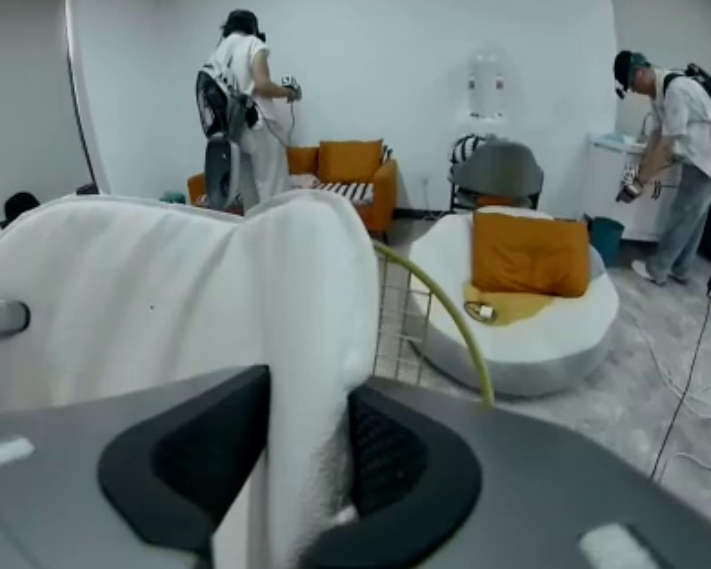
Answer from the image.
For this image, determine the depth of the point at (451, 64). Roughly 165.3 centimetres from the viewpoint.
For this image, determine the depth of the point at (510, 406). Roughly 96.0 centimetres from the viewpoint.
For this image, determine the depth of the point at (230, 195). Roughly 145.7 centimetres from the viewpoint.
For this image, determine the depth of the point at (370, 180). Roughly 204.1 centimetres from the viewpoint.
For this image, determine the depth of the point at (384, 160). Roughly 207.2 centimetres from the viewpoint.
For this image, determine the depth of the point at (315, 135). Roughly 217.5 centimetres from the viewpoint.
